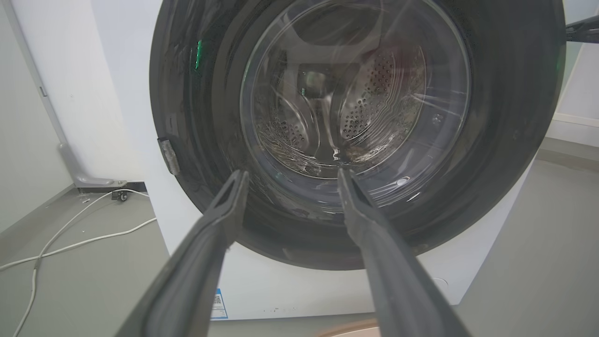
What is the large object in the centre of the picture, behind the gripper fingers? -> It is a white front-loading washing machine with a dark round door.
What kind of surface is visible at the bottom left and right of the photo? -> A plain grey floor
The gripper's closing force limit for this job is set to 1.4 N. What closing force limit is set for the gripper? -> 1.4 N
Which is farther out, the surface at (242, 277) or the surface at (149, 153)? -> The surface at (242, 277).
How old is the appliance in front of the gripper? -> I can't tell its age from the photo.
